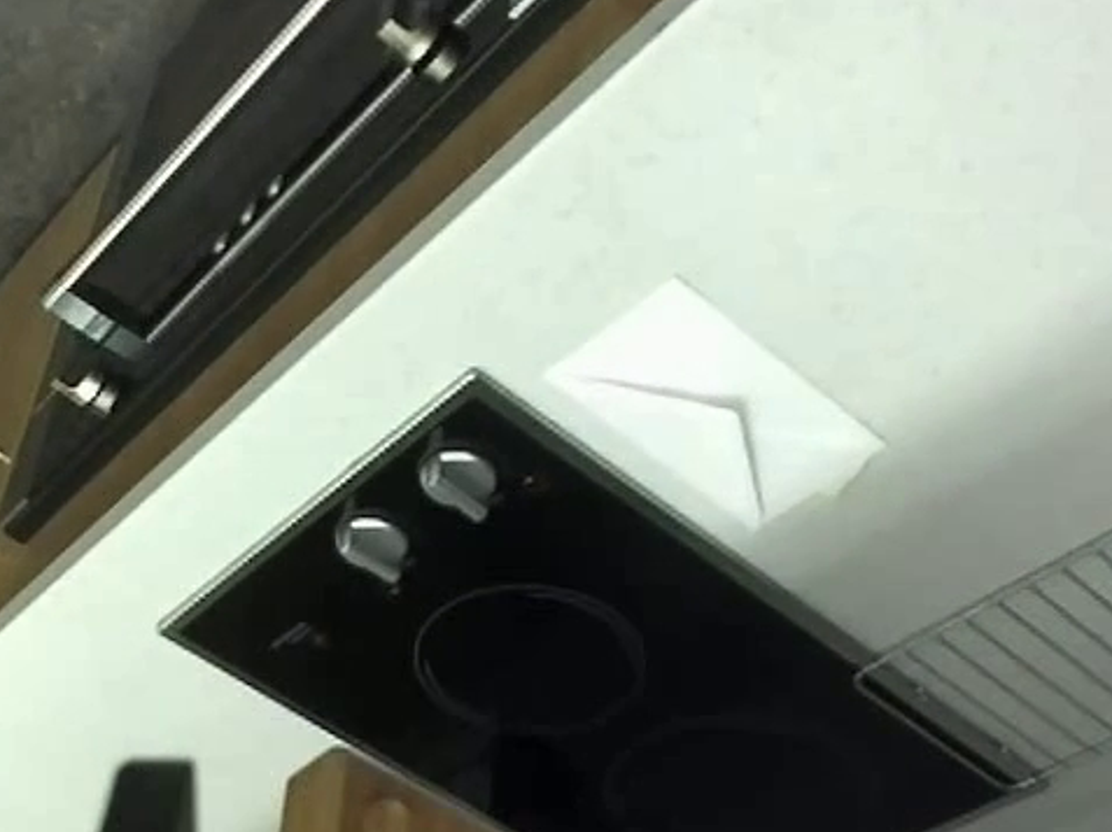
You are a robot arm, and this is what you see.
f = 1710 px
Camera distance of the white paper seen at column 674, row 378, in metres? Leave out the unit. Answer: 0.879
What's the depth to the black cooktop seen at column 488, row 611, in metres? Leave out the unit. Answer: 1.006
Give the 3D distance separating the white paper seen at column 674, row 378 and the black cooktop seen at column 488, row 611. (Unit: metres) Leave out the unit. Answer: 0.193
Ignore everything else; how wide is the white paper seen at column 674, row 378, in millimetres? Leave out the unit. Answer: 89
